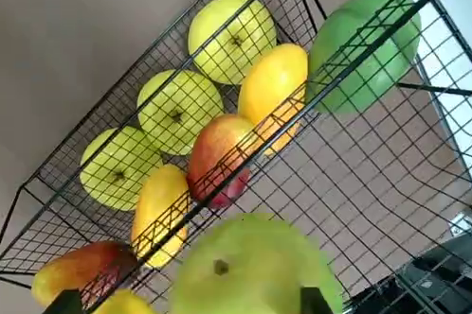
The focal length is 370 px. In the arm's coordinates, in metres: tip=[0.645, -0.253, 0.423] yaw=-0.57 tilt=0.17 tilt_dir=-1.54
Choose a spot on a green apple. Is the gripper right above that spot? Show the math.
Green apple: at (226, 60)
Where the gripper would land: (192, 257)
Offset right in the image ≈ 0.056 m
Offset up in the image ≈ 0.098 m
Image right, in the arm's axes = (cos(yaw), sin(yaw)) = (cos(-0.57), sin(-0.57)) = (0.842, -0.540)
Image up, in the arm's axes = (-sin(yaw), cos(yaw)) = (0.540, 0.842)
Move = offset right * image right + offset up * image up = 0.056 * (0.842, -0.540) + 0.098 * (0.540, 0.842) = (0.100, 0.052) m
Goal = tip + move = (0.645, -0.253) + (0.100, 0.052) = (0.745, -0.201) m
Distance to move = sqrt(0.100^2 + 0.052^2) = 0.113 m
Lined up (within 0.02 m)? 0.113 >= 0.02, so no
